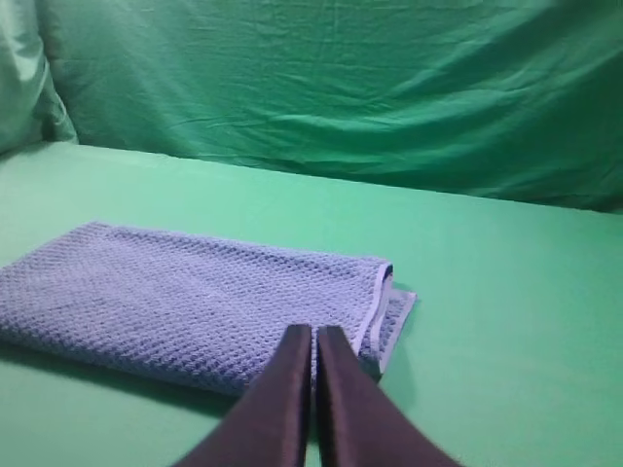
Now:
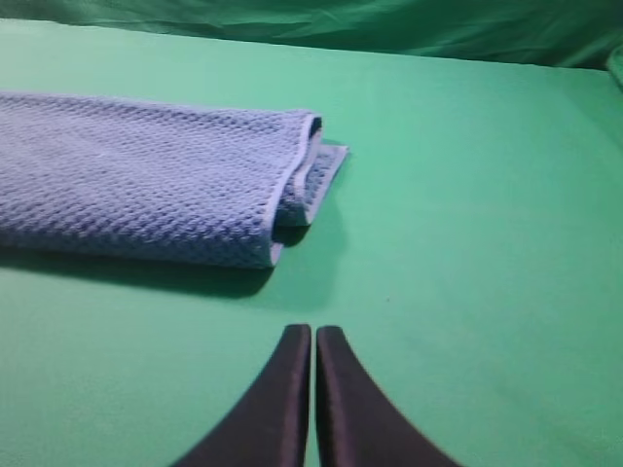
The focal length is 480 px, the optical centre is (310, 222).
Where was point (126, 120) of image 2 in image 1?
[227, 259]
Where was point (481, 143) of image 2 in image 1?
[541, 295]
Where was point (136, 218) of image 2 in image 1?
[239, 362]
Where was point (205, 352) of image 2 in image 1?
out of view
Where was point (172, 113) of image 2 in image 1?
[265, 255]
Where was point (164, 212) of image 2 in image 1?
[262, 359]
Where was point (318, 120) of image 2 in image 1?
[390, 267]
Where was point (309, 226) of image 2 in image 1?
[381, 375]
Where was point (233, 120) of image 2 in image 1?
[316, 264]
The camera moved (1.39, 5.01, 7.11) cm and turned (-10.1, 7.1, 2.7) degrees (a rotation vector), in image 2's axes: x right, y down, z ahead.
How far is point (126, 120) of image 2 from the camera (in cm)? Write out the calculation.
Same point in image 1: (227, 259)
Lens distortion: small
With the camera's turn undone = (227, 259) rotated by (10.1, -7.1, -2.7) degrees = (164, 179)
Disparity in y = 179 - 120 = 59 px
Pixels from centre = 179 - 222 = -43 px
Depth = (focal length * move down - pixels from centre * move ahead) / disparity = (480 * 5.01 - (-43) * 7.11) / 59 = (2404.8 - (-305.73)) / 59 = 2710.53 / 59 = 45.9 cm
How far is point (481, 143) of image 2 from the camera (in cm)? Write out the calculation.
Same point in image 1: (541, 295)
Lens distortion: small
With the camera's turn undone = (541, 295) rotated by (10.1, -7.1, -2.7) degrees = (471, 199)
Disparity in y = 199 - 143 = 56 px
Pixels from centre = 199 - 222 = -23 px
Depth = (focal length * move down - pixels from centre * move ahead) / disparity = (480 * 5.01 - (-23) * 7.11) / 56 = (2404.8 - (-163.53)) / 56 = 2568.33 / 56 = 45.9 cm
